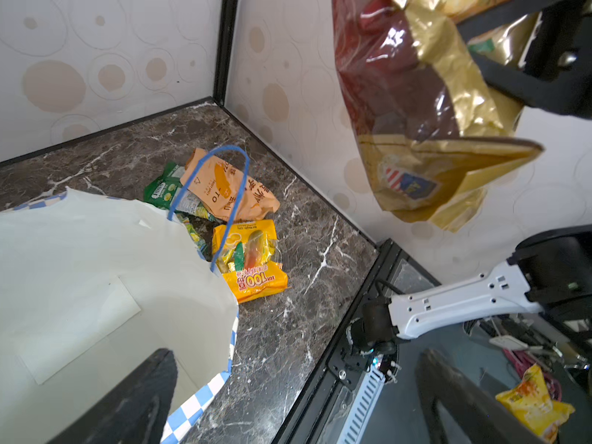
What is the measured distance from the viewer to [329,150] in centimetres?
73.9

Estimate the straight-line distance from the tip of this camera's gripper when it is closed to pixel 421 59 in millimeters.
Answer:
130

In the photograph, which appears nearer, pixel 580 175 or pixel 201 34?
pixel 580 175

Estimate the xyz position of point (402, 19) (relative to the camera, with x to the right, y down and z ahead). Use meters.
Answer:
(0.047, -0.085, 0.111)

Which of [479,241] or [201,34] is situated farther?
[201,34]

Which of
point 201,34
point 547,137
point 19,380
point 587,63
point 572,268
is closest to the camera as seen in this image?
point 587,63

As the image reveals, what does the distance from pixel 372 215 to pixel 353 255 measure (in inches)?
6.07

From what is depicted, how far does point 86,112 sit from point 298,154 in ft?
1.819

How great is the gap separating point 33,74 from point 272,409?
0.736 metres

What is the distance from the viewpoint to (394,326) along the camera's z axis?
43.4 cm

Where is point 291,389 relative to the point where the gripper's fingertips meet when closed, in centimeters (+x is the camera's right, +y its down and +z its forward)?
(-0.8, 24.0, 36.9)

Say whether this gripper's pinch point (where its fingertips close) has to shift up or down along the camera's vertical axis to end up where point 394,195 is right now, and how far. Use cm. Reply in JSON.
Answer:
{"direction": "up", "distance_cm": 6.4}

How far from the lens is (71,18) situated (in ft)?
1.532

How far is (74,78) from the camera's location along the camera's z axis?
52.9 cm

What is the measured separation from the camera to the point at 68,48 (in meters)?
0.491

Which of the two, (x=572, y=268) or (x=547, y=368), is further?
(x=547, y=368)

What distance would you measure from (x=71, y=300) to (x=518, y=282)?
0.631 metres

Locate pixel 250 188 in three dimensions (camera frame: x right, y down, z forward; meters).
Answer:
(-0.112, -0.076, 0.615)

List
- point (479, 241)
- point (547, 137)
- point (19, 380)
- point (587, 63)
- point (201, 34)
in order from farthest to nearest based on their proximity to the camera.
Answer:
point (201, 34), point (479, 241), point (547, 137), point (19, 380), point (587, 63)

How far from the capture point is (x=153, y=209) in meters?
0.296

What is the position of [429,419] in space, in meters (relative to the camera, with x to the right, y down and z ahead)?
(0.046, 0.064, 0.086)

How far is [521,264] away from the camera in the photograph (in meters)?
0.335

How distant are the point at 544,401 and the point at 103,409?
0.864 metres

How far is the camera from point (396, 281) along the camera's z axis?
0.686 m

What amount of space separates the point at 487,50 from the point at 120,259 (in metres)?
0.465

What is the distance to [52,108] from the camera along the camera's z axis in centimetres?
53.3

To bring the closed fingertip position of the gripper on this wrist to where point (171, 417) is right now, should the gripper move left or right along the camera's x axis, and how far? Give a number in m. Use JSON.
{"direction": "left", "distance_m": 0.094}
